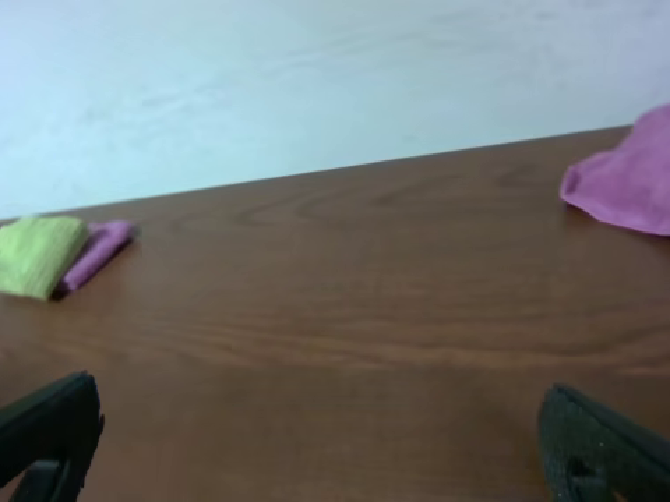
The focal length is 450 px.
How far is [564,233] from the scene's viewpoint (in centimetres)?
40.7

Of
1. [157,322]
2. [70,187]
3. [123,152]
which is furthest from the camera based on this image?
[70,187]

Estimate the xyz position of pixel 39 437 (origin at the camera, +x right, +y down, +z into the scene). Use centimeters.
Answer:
(-5.0, 3.1, 7.4)

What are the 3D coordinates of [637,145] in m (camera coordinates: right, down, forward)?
(0.276, -0.096, 0.421)

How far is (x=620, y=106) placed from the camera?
536 millimetres

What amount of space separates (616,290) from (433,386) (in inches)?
6.13

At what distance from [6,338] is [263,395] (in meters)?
0.38

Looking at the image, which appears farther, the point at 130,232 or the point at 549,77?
the point at 130,232

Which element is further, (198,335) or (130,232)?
(130,232)

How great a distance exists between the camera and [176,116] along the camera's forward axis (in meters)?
0.70

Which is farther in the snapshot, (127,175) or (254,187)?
(127,175)

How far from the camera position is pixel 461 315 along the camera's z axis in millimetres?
364

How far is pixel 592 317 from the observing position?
1.080 feet

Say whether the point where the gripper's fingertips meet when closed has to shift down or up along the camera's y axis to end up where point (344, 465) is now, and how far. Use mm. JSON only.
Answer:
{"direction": "down", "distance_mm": 103}

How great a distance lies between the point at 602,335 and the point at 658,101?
1.179ft

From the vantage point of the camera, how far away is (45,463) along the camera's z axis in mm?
79

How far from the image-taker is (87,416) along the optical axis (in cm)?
8.9

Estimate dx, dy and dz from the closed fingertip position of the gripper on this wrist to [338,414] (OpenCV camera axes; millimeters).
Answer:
(6, 82, 226)

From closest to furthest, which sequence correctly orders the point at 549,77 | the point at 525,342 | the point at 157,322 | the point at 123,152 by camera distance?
the point at 525,342 → the point at 157,322 → the point at 549,77 → the point at 123,152

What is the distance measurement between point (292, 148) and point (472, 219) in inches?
12.68

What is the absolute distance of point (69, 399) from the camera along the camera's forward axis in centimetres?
8.2

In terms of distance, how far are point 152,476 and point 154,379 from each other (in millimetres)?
97

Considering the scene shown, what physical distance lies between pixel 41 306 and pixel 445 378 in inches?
20.38

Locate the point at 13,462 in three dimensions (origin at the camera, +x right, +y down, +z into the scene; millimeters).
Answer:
(-50, 33, 67)

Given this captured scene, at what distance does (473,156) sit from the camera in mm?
561

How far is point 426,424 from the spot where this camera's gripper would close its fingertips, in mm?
227

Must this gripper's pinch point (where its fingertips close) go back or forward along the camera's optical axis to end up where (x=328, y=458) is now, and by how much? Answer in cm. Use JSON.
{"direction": "forward", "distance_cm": 20.2}
